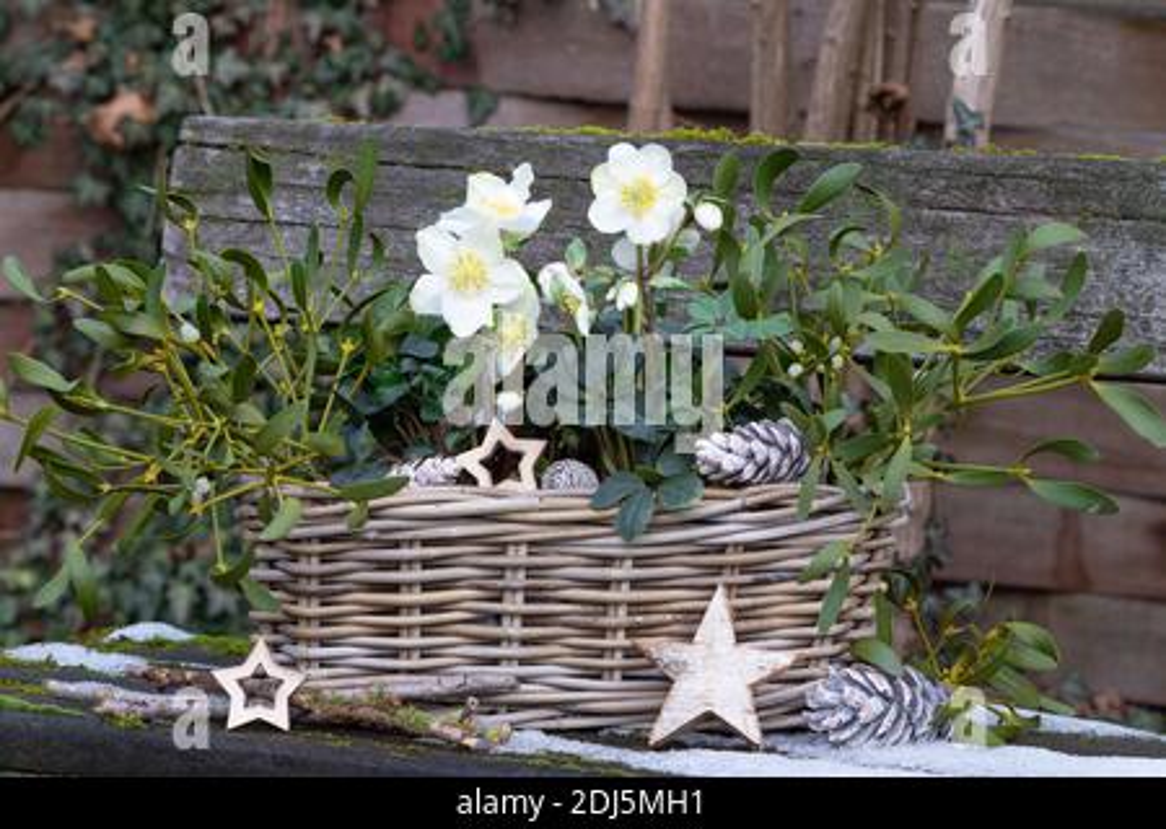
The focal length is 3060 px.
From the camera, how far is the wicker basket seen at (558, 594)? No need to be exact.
approximately 176 centimeters
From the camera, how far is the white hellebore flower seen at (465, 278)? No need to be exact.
approximately 176 centimeters
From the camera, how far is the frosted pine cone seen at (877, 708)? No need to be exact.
approximately 179 centimeters
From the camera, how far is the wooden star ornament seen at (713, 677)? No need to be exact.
approximately 175 centimeters
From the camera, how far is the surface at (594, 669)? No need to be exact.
approximately 177 centimeters
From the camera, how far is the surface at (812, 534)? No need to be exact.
approximately 178 centimeters
